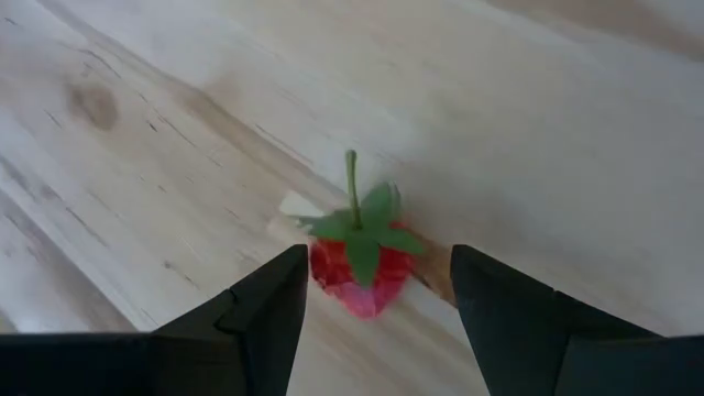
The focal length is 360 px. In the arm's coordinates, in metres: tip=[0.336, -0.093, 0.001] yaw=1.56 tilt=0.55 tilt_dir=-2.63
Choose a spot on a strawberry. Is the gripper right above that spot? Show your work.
Strawberry: at (362, 264)
Where the gripper would land: (393, 262)
Error right in the picture: about -0.009 m
Error up in the picture: about 0.000 m
Picture right, in the arm's axes = (cos(yaw), sin(yaw)) = (cos(1.56), sin(1.56)) = (0.011, 1.000)
Picture up, in the arm's axes = (-sin(yaw), cos(yaw)) = (-1.000, 0.011)
Move = error right * picture right + error up * picture up = -0.009 * (0.011, 1.000) + 0.000 * (-1.000, 0.011) = (0.000, -0.009) m
Target = tip + move = (0.336, -0.093) + (0.000, -0.009) = (0.336, -0.102) m
Distance to move = sqrt(0.000^2 + (-0.009)^2) = 0.009 m
Lined up (within 0.02 m)? 0.009 < 0.02, so yes
